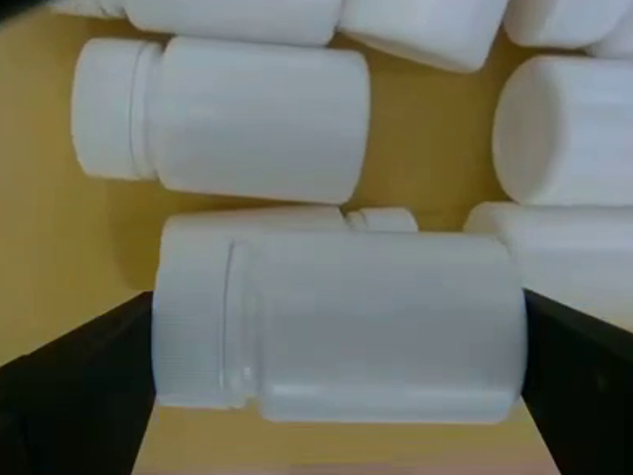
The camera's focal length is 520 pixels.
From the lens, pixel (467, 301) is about 9.7 cm away.
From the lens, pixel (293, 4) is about 11.7 cm away.
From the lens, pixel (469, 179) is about 17.1 cm away.
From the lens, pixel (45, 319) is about 17.6 cm away.
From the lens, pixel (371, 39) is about 12.8 cm away.
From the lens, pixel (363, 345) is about 9.6 cm away.
